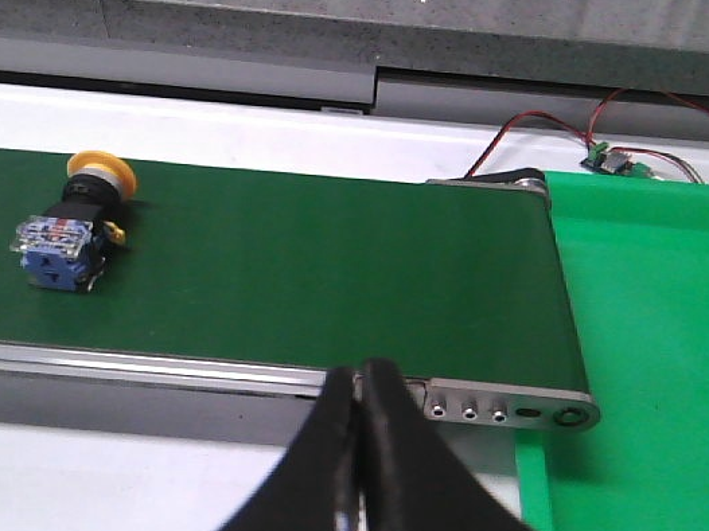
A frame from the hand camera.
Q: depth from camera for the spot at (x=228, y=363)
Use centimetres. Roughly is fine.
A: 30 centimetres.
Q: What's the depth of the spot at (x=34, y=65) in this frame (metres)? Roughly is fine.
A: 0.54 metres.
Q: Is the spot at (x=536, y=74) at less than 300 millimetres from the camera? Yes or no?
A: No.
